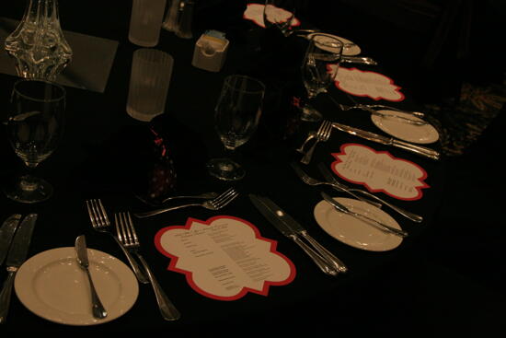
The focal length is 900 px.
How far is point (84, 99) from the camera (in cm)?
159.1
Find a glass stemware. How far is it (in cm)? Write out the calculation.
Location: (34, 134)
Opposite edges: (27, 203), (40, 80)
Span in the image = sqrt((40 - 27)^2 + (203 - 80)^2) = 124 px
Real span: about 17.0 cm
Distance = focal length * real span / span in the image = 900 * 17.0 / 124 = 123.4 cm
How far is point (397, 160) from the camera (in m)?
1.660
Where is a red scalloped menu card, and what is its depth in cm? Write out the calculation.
Location: (224, 258)
Opposite edges: (155, 239), (294, 274)
Span in the image = sqrt((294 - 155)^2 + (274 - 239)^2) = 143 px
Real span: about 20.2 cm
Distance = focal length * real span / span in the image = 900 * 20.2 / 143 = 127.1 cm
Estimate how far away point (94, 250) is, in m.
1.201
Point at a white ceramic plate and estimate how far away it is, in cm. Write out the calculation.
Location: (72, 286)
Opposite edges: (14, 283), (138, 289)
Span in the image = sqrt((138 - 14)^2 + (289 - 283)^2) = 124 px
Real span: about 15.8 cm
Distance = focal length * real span / span in the image = 900 * 15.8 / 124 = 114.7 cm
